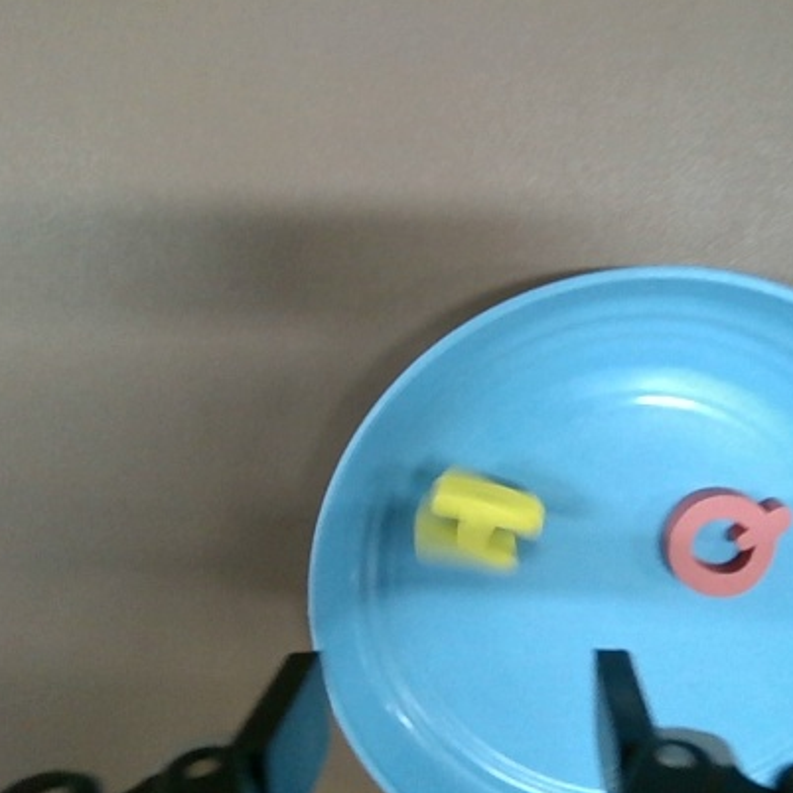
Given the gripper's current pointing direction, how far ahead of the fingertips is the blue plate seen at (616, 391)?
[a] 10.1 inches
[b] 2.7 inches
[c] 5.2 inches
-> [b]
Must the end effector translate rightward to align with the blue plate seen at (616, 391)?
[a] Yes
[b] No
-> [a]
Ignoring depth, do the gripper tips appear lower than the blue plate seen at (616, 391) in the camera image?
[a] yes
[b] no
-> [a]
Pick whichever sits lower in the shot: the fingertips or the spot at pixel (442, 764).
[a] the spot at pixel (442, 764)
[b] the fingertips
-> [a]
